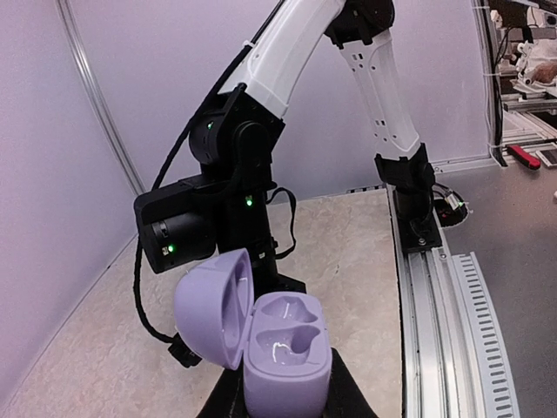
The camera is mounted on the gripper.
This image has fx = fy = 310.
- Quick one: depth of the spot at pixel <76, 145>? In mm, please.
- 707 mm
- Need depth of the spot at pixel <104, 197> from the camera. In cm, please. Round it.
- 80 cm
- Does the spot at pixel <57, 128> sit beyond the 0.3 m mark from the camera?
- yes
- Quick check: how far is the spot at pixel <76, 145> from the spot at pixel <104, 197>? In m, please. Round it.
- 0.17 m
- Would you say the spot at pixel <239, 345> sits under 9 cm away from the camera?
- yes
